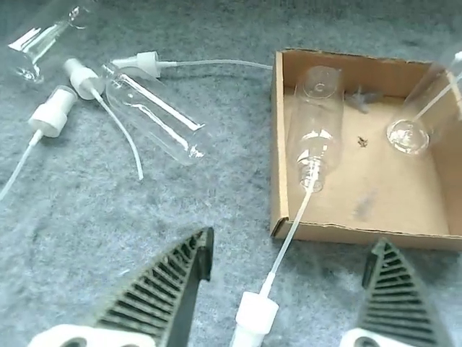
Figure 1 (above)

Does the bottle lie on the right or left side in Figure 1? Right.
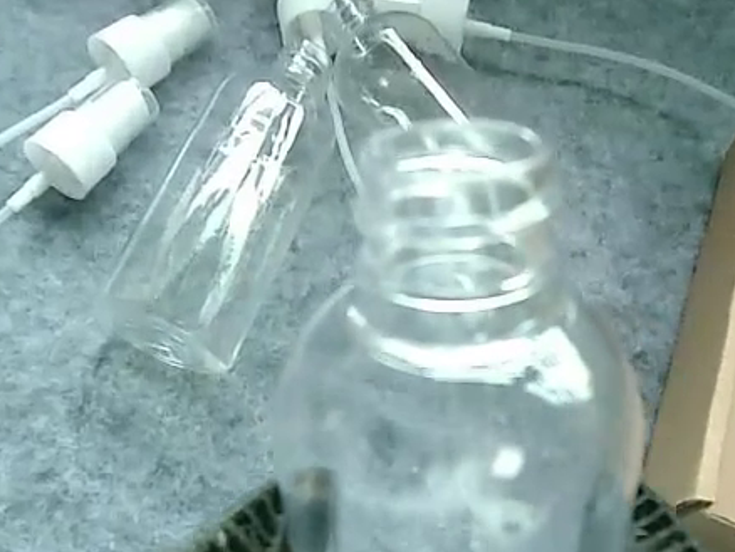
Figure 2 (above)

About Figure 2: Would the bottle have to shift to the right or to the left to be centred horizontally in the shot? Right.
